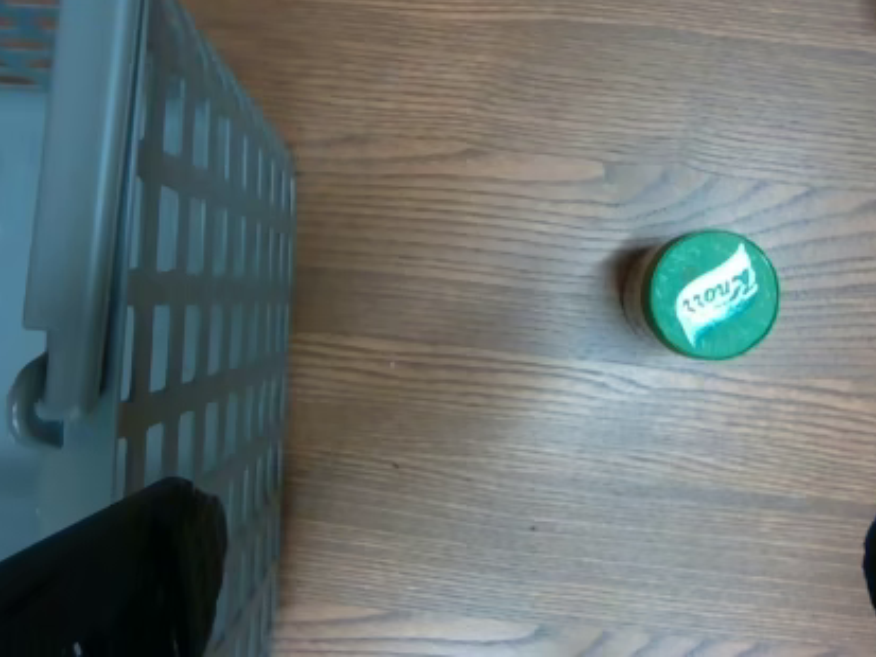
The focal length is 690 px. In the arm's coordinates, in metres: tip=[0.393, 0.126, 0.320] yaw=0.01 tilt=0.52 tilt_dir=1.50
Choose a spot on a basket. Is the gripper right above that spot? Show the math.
Basket: at (75, 170)
Going straight down, the gripper lands at: (511, 365)
Offset right in the image ~ -0.097 m
Offset up in the image ~ 0.060 m
Image right, in the arm's axes = (cos(yaw), sin(yaw)) = (cos(0.01), sin(0.01)) = (1.000, 0.010)
Image up, in the arm's axes = (-sin(yaw), cos(yaw)) = (-0.010, 1.000)
Move = offset right * image right + offset up * image up = -0.097 * (1.000, 0.010) + 0.060 * (-0.010, 1.000) = (-0.098, 0.059) m
New position = tip + move = (0.393, 0.126) + (-0.098, 0.059) = (0.295, 0.185) m
Distance to move = sqrt((-0.098)**2 + 0.059**2) = 0.114 m
Lined up (within 0.02 m)? 0.114 >= 0.02, so no
